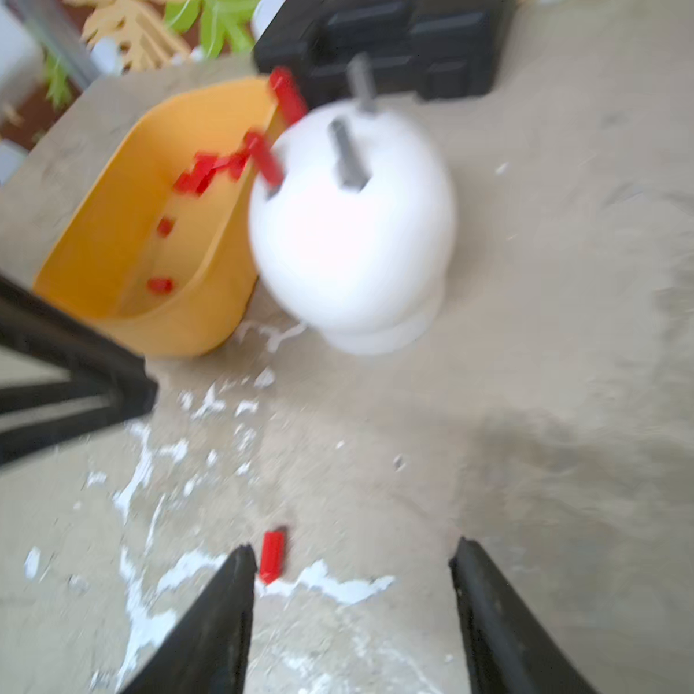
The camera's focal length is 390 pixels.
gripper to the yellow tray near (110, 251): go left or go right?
left
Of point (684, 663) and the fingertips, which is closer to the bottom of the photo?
point (684, 663)
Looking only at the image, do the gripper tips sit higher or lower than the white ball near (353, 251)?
lower
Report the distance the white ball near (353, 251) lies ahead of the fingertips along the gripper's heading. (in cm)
11.4 centimetres
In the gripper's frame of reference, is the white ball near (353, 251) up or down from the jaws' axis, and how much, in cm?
up 4.4 centimetres
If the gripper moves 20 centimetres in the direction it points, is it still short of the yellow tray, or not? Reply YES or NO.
YES
